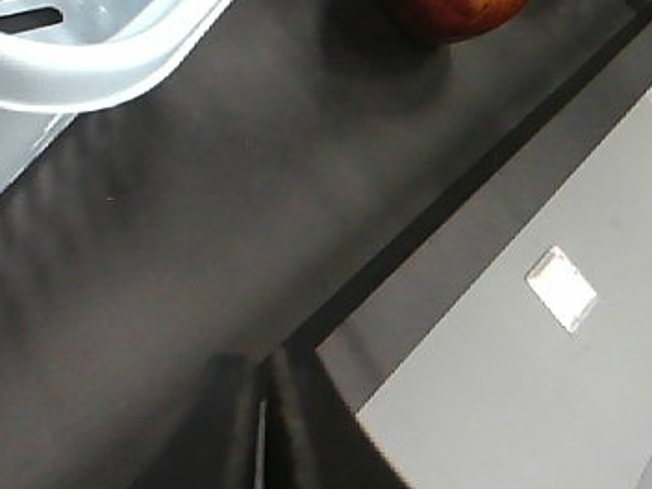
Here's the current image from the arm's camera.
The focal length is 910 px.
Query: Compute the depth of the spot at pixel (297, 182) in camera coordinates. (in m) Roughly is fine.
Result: 0.42
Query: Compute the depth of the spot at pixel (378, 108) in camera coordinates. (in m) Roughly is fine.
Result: 0.47
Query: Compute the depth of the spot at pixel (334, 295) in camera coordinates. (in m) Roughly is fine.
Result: 0.40
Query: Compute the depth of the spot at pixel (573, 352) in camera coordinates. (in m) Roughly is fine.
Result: 1.68
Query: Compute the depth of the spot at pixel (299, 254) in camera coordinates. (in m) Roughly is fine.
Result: 0.40
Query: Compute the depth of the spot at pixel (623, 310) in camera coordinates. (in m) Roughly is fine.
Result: 1.81
